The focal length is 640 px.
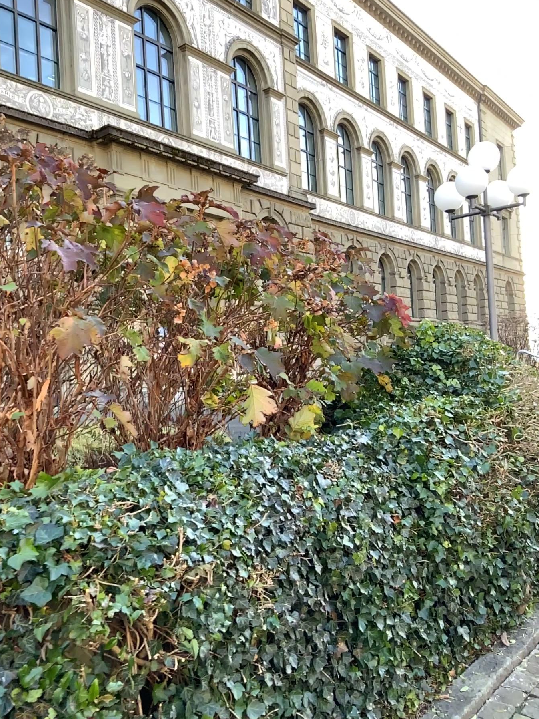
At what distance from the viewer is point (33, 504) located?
1.96 metres

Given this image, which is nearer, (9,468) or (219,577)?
(219,577)

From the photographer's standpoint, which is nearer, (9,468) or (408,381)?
(9,468)

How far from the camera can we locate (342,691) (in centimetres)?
252

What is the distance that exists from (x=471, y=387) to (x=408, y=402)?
663 mm

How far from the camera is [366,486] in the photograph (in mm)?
2950

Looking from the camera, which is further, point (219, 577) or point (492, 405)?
point (492, 405)

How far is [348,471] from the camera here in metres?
2.98

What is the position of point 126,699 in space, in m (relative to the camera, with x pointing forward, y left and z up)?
(1.70, 0.38, -0.91)

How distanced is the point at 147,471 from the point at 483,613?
2362 millimetres

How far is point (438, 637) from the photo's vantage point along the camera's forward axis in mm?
3142

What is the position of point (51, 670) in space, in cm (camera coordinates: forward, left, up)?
(160, 55, -78)

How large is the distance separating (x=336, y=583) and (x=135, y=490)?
38.0 inches

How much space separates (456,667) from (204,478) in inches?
74.8

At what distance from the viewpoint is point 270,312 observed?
3236 millimetres

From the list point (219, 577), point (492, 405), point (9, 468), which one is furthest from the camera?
point (492, 405)

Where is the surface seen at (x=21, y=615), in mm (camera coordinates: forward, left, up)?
(1647, 641, -661)

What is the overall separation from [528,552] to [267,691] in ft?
8.19

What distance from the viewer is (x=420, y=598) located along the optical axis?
306cm

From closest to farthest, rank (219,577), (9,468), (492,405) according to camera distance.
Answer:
(219,577)
(9,468)
(492,405)

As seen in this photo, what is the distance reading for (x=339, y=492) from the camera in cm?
279

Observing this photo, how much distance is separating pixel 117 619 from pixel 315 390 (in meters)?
1.94

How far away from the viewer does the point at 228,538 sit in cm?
214
